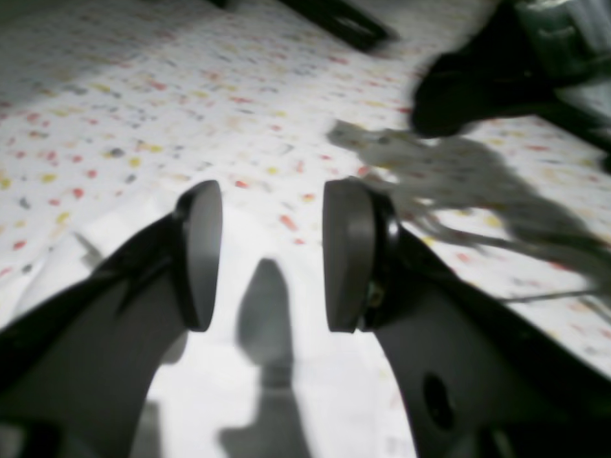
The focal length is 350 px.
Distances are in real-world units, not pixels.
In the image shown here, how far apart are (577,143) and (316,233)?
387 millimetres

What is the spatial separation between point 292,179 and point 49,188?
0.212 meters

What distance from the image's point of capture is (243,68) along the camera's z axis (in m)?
0.440

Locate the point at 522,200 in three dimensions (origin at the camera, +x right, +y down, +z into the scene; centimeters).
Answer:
(22.2, -3.0, 37.7)

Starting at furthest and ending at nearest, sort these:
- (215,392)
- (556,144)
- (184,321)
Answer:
(556,144) → (215,392) → (184,321)

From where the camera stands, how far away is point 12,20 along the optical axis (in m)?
0.430

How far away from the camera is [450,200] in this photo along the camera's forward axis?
360 mm

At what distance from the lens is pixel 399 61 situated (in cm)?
51.2

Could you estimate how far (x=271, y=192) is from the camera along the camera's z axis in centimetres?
32.1

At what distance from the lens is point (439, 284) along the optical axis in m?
0.074

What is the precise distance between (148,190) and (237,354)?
0.164m

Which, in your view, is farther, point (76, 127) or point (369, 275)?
point (76, 127)

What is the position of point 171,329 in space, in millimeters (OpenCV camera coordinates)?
(-35, 26, 90)

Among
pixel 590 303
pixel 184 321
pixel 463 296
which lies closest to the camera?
pixel 463 296

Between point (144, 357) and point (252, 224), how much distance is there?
221mm

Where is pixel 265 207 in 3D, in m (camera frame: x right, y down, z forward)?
(-0.036, -0.019, 0.310)

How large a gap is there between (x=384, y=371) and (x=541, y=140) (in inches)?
15.13

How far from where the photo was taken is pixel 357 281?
0.089m

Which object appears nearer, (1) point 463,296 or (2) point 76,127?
(1) point 463,296

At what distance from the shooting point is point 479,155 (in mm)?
414

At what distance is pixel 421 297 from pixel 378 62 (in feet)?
1.641

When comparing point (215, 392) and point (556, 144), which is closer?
point (215, 392)

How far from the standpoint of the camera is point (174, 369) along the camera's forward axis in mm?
219
